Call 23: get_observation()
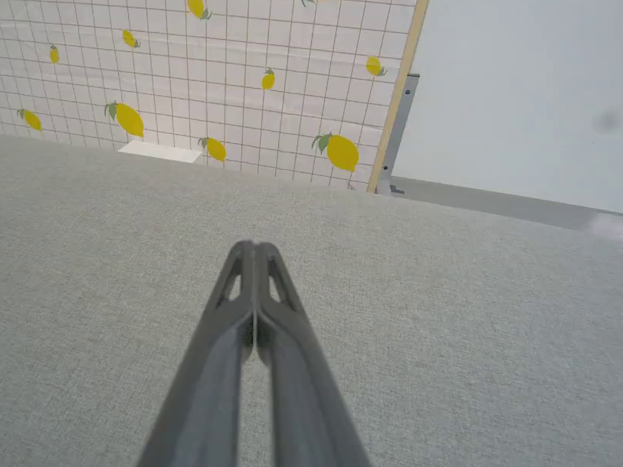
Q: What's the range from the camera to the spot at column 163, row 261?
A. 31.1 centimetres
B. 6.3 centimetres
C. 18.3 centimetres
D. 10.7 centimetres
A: A
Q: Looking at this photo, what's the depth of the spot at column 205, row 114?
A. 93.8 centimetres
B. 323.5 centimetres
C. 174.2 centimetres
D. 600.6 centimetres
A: A
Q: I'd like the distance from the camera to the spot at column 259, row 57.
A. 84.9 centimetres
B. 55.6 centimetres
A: A
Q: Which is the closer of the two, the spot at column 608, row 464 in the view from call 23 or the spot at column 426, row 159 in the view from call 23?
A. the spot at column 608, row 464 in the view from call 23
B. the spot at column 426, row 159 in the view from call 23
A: A
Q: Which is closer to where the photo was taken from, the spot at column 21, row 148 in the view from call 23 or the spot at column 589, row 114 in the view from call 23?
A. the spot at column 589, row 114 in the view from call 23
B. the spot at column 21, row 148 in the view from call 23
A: B
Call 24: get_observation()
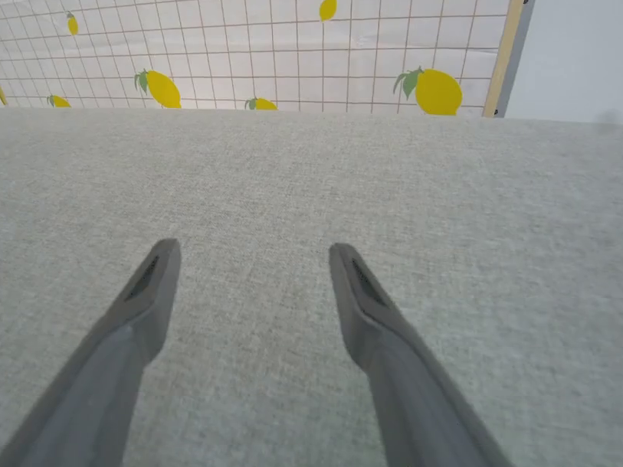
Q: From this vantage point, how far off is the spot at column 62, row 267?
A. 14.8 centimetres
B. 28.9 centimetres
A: A
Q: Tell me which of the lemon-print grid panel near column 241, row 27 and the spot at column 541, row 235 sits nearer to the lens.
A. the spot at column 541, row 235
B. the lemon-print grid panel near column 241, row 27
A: A
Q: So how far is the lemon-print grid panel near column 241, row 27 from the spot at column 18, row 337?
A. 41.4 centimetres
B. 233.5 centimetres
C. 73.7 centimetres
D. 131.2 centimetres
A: C
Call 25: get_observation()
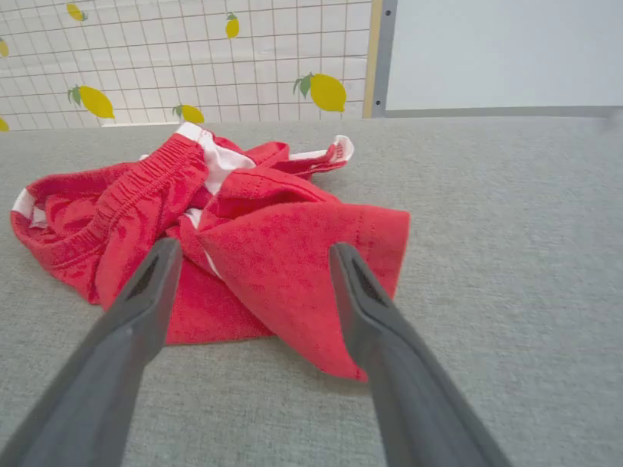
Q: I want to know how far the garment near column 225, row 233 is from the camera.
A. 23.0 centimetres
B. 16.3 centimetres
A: B
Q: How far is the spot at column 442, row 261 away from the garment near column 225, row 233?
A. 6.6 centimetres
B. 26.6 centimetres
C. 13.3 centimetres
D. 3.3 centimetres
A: C
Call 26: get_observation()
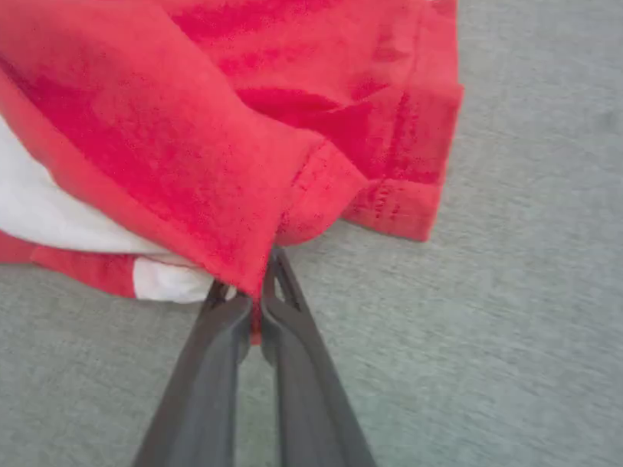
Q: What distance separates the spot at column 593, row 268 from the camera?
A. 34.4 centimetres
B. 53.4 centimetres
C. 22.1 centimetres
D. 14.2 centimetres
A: D
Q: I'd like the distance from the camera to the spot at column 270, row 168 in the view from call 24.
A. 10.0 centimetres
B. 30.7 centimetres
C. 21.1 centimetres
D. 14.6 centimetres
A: C
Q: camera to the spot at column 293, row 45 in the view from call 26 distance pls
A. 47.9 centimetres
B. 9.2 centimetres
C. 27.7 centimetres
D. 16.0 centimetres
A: D
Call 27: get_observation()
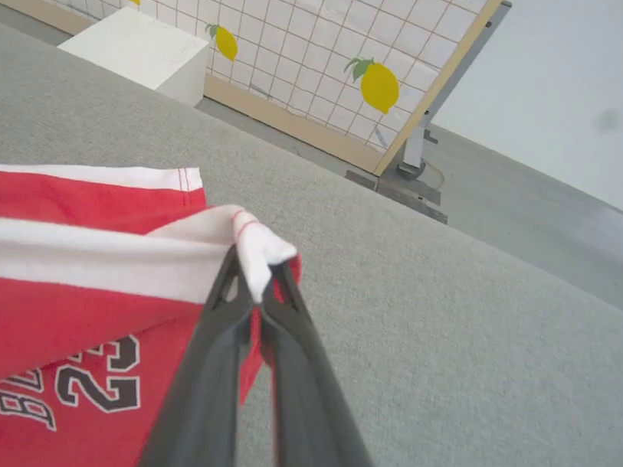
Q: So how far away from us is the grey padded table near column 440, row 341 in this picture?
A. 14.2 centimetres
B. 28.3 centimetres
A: B
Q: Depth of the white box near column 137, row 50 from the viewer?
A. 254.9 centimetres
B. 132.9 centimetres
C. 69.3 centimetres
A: C
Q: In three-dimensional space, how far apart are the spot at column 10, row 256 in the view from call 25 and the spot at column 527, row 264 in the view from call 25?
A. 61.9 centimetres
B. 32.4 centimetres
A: B
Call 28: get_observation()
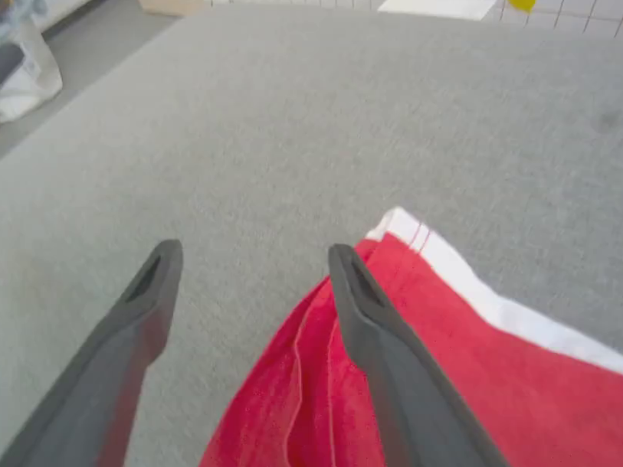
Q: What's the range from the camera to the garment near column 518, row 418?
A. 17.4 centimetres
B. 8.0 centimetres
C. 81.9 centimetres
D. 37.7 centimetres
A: A
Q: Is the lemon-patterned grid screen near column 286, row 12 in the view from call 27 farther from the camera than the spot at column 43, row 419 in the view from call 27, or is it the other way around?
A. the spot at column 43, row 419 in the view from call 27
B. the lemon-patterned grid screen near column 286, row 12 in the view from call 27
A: B
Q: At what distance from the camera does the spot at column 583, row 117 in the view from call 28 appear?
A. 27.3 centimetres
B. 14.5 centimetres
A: A
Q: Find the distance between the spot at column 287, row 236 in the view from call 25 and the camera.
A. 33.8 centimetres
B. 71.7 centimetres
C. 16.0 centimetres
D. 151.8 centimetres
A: C
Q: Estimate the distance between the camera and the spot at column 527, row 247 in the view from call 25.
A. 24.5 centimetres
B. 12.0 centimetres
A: A
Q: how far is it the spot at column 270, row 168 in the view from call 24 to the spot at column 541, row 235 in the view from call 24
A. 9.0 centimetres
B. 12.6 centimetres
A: B
